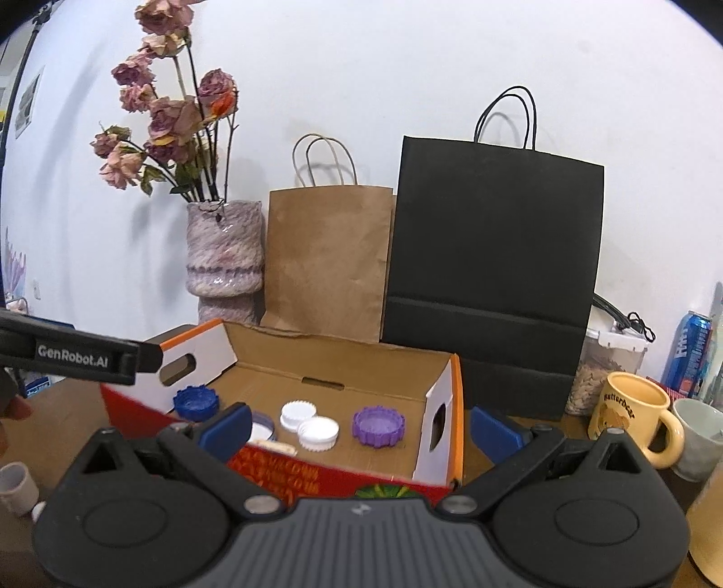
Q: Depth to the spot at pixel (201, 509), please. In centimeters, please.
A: 5.0
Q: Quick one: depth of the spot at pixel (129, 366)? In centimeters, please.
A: 12.5
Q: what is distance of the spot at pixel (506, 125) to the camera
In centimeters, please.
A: 39.9
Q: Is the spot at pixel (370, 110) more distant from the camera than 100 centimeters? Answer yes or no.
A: No
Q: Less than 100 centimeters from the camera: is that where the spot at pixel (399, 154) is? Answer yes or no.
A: Yes
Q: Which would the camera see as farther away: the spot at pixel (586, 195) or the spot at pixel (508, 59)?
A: spot at pixel (508, 59)
